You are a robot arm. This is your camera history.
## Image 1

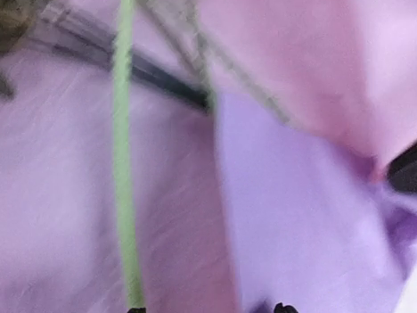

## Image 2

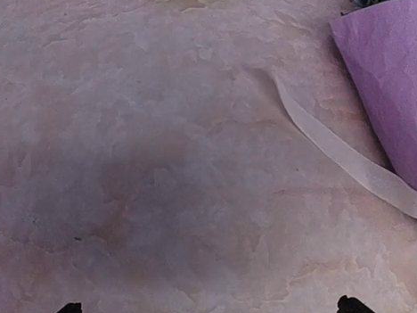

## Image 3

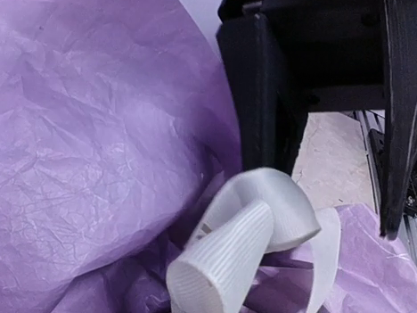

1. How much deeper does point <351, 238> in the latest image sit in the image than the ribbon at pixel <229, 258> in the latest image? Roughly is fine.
about 11 cm
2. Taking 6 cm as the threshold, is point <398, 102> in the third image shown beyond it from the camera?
yes
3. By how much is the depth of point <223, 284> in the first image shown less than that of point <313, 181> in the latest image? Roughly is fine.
19 cm
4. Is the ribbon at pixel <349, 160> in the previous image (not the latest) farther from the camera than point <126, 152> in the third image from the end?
yes
